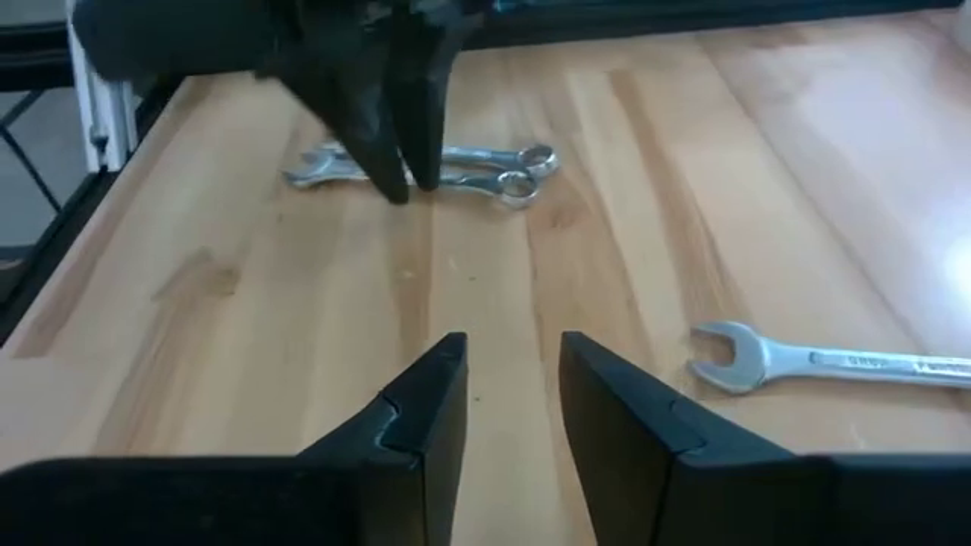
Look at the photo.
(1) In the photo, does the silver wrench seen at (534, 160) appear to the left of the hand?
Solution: no
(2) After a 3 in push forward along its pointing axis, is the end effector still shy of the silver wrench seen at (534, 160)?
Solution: yes
